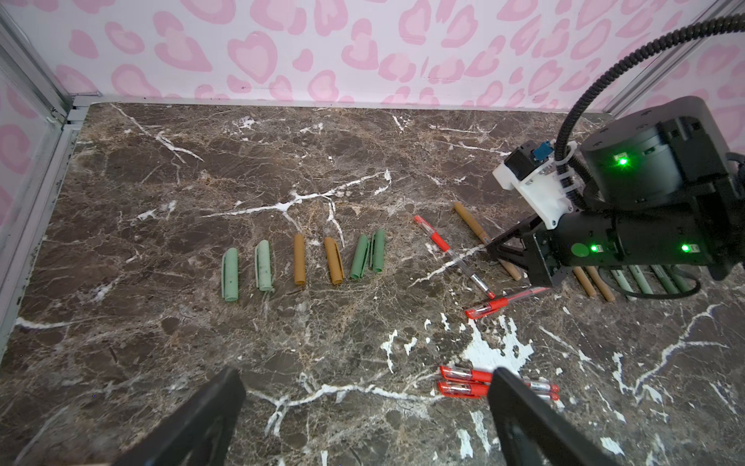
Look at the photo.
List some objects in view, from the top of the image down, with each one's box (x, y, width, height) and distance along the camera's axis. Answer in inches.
light green pen barrel: [372, 229, 13, 44], 13.8 in
brown pen barrel: [293, 234, 13, 51], 12.6 in
light green pen barrel: [350, 234, 20, 46], 13.1 in
brown pen barrel: [324, 236, 20, 49], 13.0 in
light green pen cap: [255, 240, 19, 52], 12.2 in
light green pen barrel: [222, 248, 17, 54], 11.7 in
red pen: [465, 287, 85, 33], 13.6 in
red pen: [440, 365, 120, 28], 11.7 in
red pen: [438, 381, 122, 20], 11.3 in

